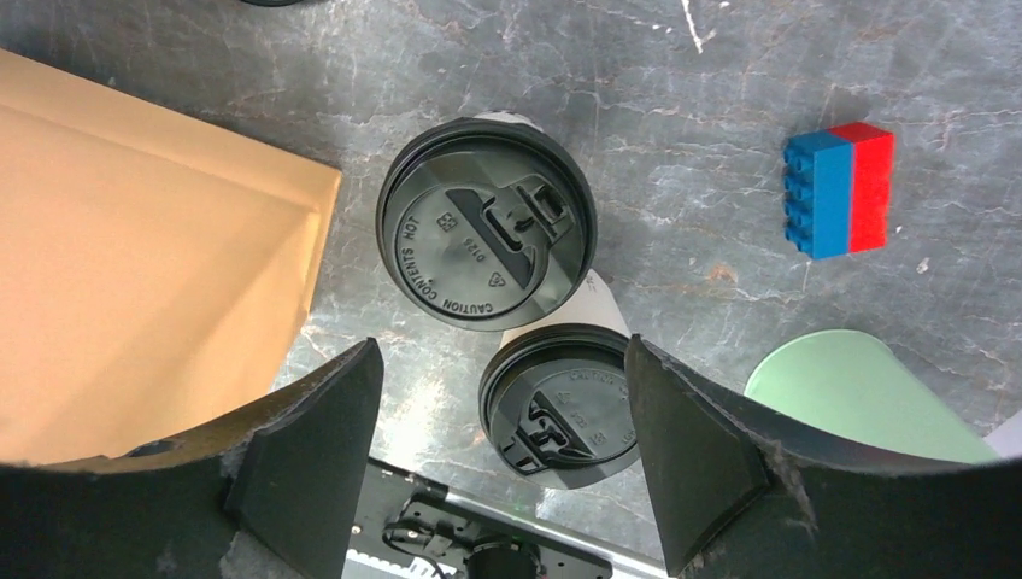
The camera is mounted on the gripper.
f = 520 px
(1) Can you tell how far the tan paper is from the camera?
[A] 21.7 centimetres [B] 54.1 centimetres [C] 34.2 centimetres [D] 85.5 centimetres
Solution: A
(2) Grasp planning: width of the black lid at (483, 210)?
[A] 1.6 centimetres [B] 4.9 centimetres [C] 2.8 centimetres [D] 8.5 centimetres
Solution: D
(3) Estimate the distance that separates the tan paper at (164, 216) and the black lid at (483, 210).
[A] 45.2 centimetres [B] 24.8 centimetres [C] 7.5 centimetres [D] 13.6 centimetres
Solution: D
